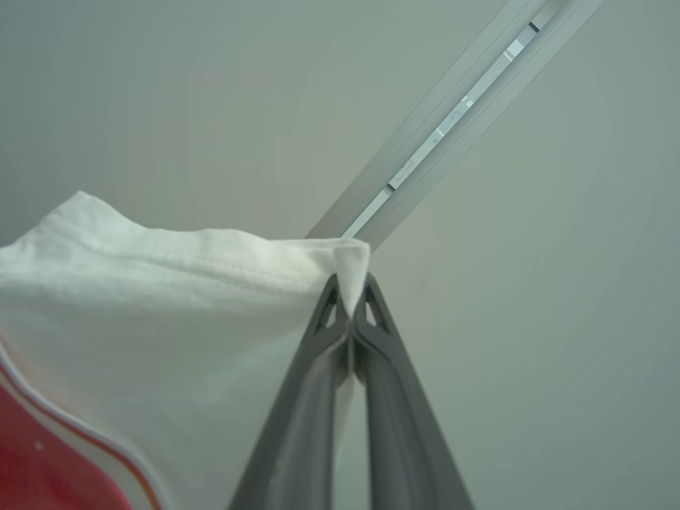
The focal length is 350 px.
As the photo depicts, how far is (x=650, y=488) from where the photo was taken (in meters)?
0.510

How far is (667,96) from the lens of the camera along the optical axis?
44.8cm

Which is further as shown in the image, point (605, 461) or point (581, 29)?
point (605, 461)

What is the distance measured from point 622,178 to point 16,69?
85.4 centimetres

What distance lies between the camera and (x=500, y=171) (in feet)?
1.540

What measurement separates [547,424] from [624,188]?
1.151 feet

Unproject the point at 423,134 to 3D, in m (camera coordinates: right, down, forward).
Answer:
(0.114, -0.163, 0.472)

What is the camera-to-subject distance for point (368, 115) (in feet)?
1.531

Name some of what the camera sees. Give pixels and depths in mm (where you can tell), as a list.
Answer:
- white cloth (155, 312)
- metal rail (452, 120): 468 mm

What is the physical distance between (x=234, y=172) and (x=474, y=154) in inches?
12.75

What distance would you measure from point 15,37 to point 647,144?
2.900ft

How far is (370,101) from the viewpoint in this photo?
0.464 m

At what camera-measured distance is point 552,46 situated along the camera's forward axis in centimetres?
44.3

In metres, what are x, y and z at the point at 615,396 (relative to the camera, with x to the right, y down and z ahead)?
(0.400, 0.206, 0.497)

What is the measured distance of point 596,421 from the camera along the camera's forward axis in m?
0.502

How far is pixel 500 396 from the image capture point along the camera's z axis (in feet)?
1.642

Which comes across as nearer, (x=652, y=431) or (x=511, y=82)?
(x=511, y=82)

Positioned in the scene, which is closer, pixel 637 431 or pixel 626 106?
pixel 626 106
